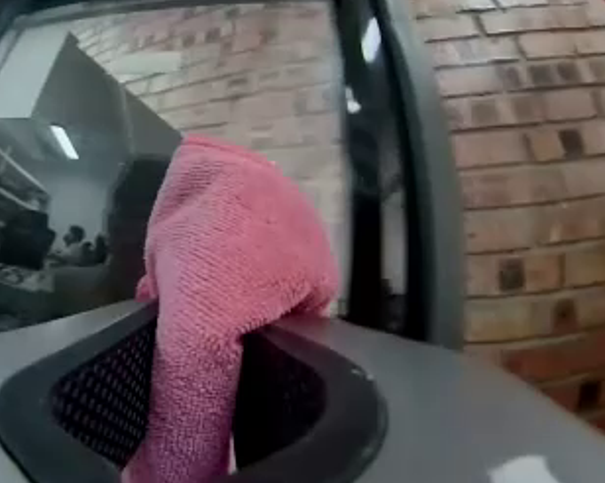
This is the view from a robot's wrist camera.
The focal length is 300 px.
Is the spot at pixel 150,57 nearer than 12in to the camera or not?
Yes
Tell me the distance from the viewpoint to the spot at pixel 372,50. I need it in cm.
About 16.1cm
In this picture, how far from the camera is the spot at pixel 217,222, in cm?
About 9.5cm
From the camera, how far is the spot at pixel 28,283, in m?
About 0.145m
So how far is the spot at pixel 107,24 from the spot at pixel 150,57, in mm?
About 62mm
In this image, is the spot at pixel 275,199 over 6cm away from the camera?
Yes
